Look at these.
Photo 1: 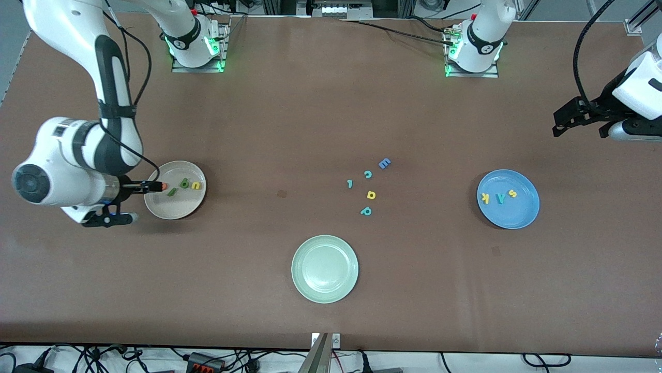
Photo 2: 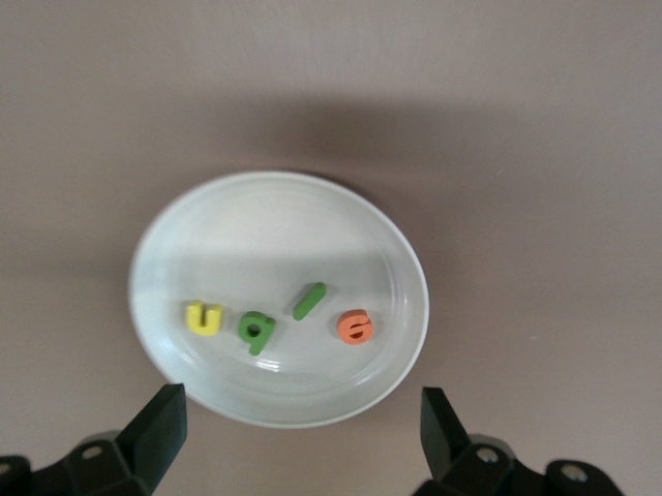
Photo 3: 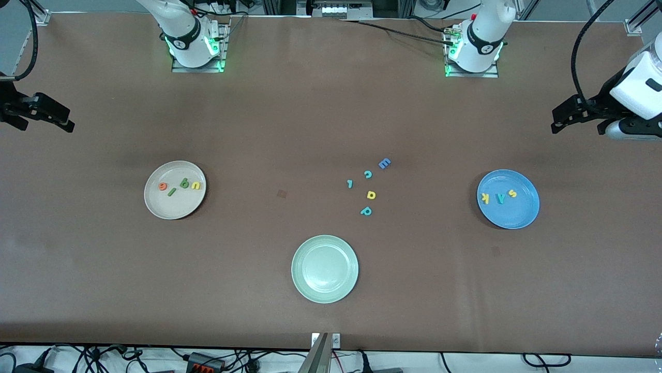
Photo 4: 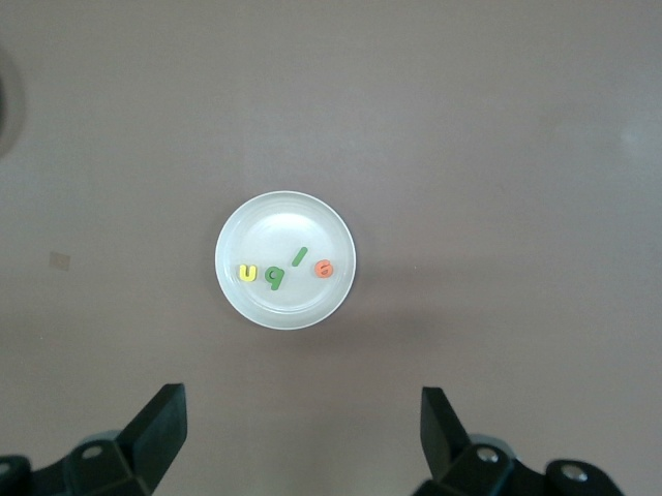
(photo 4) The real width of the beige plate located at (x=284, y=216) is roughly 0.200 metres.
